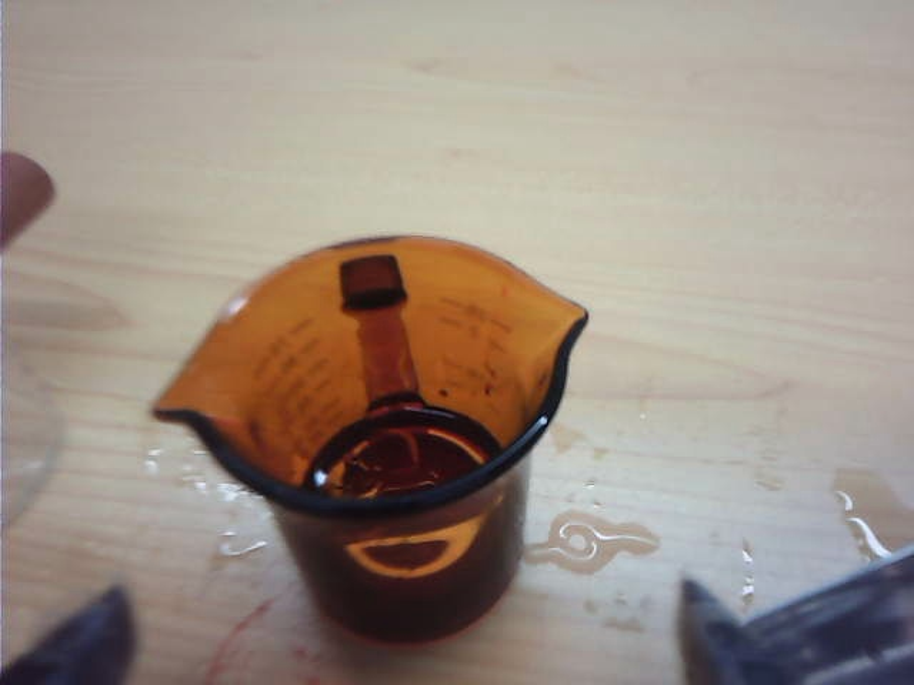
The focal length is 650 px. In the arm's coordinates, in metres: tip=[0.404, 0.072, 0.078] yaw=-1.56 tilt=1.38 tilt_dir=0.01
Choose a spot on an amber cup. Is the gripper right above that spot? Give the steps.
Amber cup: at (393, 428)
Where the gripper would land: (404, 592)
Offset right in the picture ≈ -0.009 m
Offset up in the picture ≈ 0.053 m
Picture right, in the arm's axes = (cos(yaw), sin(yaw)) = (cos(-1.56), sin(-1.56)) = (0.011, -1.000)
Picture up, in the arm's axes = (-sin(yaw), cos(yaw)) = (1.000, 0.011)
Move = offset right · picture right + offset up · picture up = -0.009 · (0.011, -1.000) + 0.053 · (1.000, 0.011) = (0.053, 0.010) m
New position = tip + move = (0.404, 0.072) + (0.053, 0.010) = (0.457, 0.082) m
Length of the move = √(0.053² + 0.010²) = 0.054 m
Lined up (within 0.02 m)? 0.054 ≥ 0.02, so no
